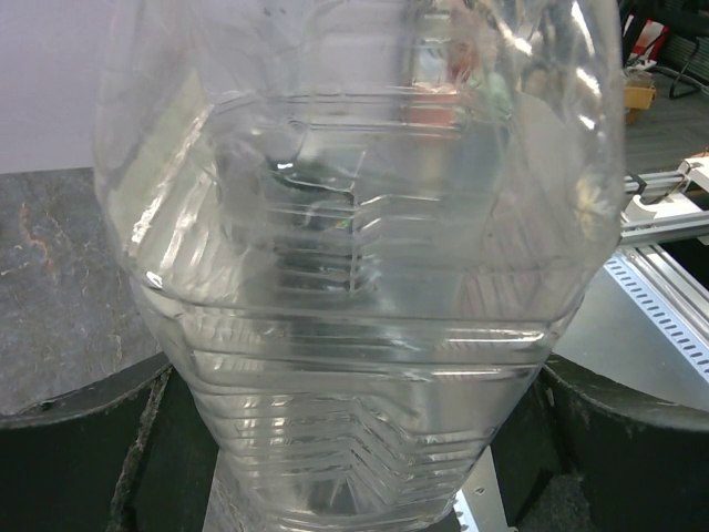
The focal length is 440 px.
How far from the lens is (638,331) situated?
55.7 centimetres

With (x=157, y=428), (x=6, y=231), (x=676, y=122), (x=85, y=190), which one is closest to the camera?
(x=157, y=428)

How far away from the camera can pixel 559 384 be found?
87mm

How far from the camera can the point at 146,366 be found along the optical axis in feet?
0.324

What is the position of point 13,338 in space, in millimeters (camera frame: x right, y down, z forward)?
(-383, 78, 474)

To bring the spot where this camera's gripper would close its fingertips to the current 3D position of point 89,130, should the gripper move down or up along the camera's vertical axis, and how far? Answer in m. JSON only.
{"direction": "up", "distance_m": 0.242}

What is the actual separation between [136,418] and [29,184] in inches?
30.05

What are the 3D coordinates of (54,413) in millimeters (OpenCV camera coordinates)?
(-50, 24, 70)

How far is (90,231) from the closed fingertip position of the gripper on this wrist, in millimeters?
593

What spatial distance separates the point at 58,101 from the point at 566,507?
82.3cm

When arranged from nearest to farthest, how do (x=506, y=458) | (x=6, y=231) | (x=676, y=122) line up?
(x=506, y=458) → (x=6, y=231) → (x=676, y=122)

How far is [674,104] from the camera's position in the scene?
2.545 metres

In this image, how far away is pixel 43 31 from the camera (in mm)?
597

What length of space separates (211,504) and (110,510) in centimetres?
35.9

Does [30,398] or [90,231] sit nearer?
[30,398]

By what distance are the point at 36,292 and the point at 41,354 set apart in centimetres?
9.9

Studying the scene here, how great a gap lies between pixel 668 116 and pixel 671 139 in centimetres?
30.8

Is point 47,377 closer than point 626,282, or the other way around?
point 47,377

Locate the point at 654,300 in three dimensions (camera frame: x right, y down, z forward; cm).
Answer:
(40.8, 4.6, 59.8)

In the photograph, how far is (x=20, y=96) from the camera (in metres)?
0.642

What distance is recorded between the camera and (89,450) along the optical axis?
6.6 cm

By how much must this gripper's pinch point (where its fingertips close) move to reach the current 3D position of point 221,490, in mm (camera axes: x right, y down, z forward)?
(-124, 181, 237)

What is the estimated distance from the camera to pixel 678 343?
0.548 meters

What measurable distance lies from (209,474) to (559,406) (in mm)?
94

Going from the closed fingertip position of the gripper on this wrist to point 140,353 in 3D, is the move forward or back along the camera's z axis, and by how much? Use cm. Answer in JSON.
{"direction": "forward", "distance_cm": 32.6}

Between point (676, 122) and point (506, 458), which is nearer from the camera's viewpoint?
point (506, 458)

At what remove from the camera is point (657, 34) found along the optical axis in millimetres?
2700
